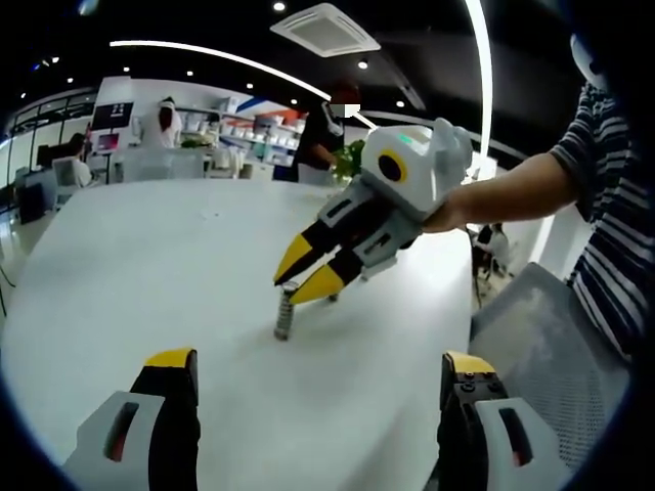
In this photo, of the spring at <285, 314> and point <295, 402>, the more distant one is the spring at <285, 314>.
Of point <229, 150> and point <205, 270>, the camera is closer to point <205, 270>.
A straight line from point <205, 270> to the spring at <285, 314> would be 16.1 centimeters long.
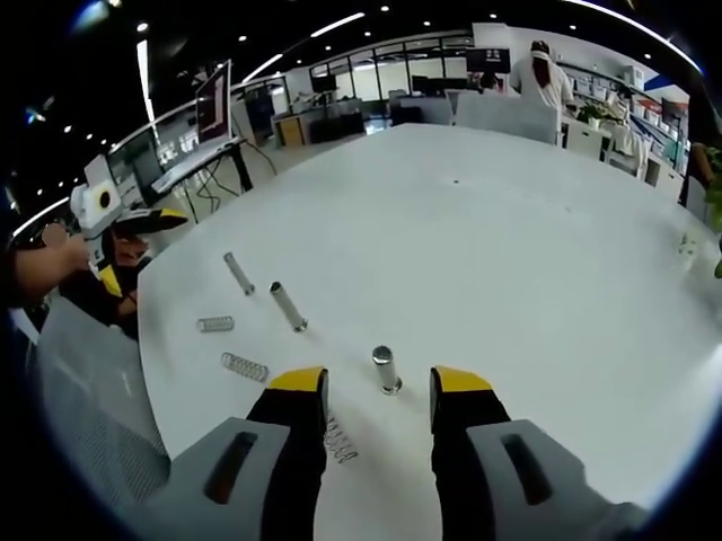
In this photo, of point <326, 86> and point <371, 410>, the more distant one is point <326, 86>.
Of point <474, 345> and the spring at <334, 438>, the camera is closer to the spring at <334, 438>.
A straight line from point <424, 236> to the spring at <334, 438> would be 24.9 centimeters long.
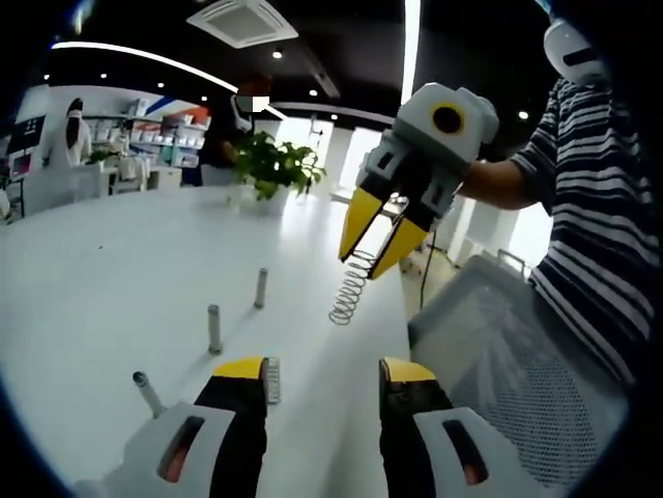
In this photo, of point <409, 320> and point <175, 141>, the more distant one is point <175, 141>.
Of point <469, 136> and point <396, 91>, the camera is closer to point <469, 136>.
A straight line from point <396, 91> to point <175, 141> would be 412.5 centimeters long.
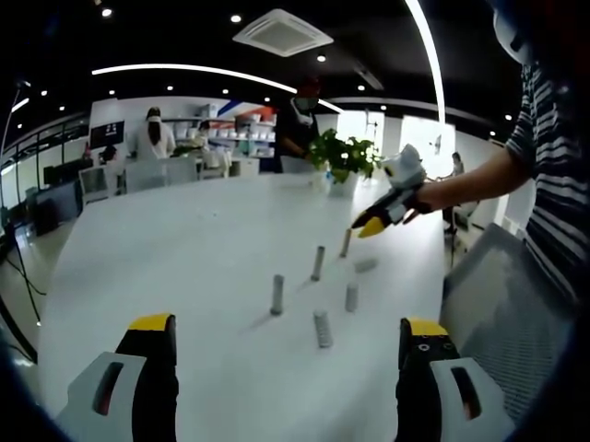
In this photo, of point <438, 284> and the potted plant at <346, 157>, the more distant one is the potted plant at <346, 157>.
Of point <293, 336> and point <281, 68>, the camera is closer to point <293, 336>.
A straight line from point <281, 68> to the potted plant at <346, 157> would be 410.5 centimeters long.
